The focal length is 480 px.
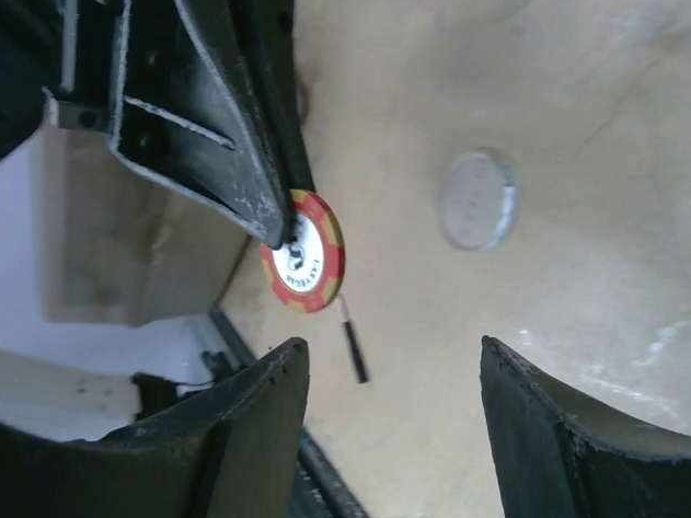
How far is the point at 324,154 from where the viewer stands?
449 millimetres

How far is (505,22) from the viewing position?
0.261m

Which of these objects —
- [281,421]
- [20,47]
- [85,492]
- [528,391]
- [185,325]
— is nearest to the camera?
[85,492]

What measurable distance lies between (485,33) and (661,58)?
0.113m

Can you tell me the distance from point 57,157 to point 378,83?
278mm

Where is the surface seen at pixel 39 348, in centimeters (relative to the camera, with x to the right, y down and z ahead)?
(-46.8, 13.9, 78.4)

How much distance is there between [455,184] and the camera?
11.57 inches

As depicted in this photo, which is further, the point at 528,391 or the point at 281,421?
the point at 281,421

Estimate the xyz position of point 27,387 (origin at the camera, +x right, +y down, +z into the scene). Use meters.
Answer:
(-0.274, 0.112, 0.441)

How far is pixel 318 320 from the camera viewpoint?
17.79 inches

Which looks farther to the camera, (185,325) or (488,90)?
(185,325)

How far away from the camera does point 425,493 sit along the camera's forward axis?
1.025 feet

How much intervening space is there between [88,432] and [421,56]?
1.513 feet

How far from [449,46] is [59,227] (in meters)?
0.403

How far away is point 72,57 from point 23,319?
71.4cm

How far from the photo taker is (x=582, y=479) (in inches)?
2.43

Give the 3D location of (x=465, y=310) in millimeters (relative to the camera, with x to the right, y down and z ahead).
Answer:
(74, 31, 284)

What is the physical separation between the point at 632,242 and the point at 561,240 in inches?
1.43

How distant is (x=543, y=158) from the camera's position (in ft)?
0.777

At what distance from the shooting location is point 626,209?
198mm

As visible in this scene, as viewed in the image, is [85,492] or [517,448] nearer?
[85,492]

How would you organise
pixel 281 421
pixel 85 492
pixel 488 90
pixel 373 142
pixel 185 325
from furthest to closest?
pixel 185 325, pixel 373 142, pixel 488 90, pixel 281 421, pixel 85 492

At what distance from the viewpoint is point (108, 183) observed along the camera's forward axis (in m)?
0.459
